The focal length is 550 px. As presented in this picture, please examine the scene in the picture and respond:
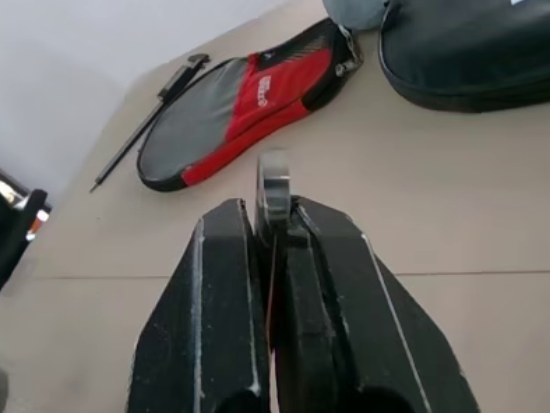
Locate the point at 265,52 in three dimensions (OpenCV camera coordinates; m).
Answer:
(-0.010, -0.162, 0.573)

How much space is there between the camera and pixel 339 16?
0.482m

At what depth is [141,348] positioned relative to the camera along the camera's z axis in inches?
2.54

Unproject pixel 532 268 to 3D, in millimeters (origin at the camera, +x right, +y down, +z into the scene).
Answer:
(111, 27, 256)

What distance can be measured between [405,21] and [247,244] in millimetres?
389

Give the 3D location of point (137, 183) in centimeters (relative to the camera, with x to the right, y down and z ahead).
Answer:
(-16.2, -2.7, 63.5)

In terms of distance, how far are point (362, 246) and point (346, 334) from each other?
0.018 m

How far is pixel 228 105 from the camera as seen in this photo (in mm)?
555

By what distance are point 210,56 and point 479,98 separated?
1.562 ft

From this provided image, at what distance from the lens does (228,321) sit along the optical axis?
0.207 feet

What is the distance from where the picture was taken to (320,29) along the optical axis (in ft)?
1.689

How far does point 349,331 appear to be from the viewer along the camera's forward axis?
63mm

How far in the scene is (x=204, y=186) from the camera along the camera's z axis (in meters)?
0.524

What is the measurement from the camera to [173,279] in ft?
0.244

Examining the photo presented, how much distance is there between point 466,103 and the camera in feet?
1.149
